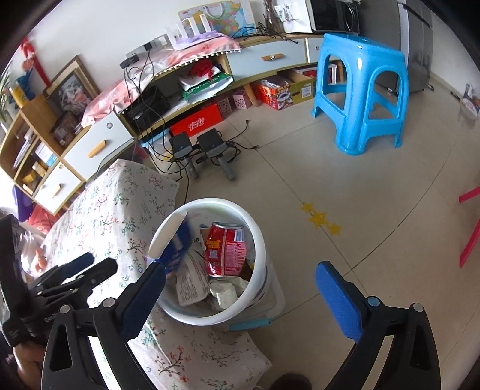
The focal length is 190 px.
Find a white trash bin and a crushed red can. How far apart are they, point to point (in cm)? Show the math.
White trash bin: at (258, 240), depth ≈ 22.9 cm
Crushed red can: at (226, 247), depth ≈ 27.9 cm
Offset in the image plane ≈ 4.8 cm
Depth offset = 27.9 - 22.9 = 5.0 cm
Total distance = sqrt(offset in the image plane^2 + depth offset^2) = sqrt(4.8^2 + 5.0^2) = 6.9 cm
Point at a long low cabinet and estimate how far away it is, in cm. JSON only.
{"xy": [268, 61], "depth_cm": 70.5}
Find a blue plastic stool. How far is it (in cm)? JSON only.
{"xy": [361, 90], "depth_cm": 42.5}
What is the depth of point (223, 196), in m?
0.682
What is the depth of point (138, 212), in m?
0.346
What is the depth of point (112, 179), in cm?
39.0
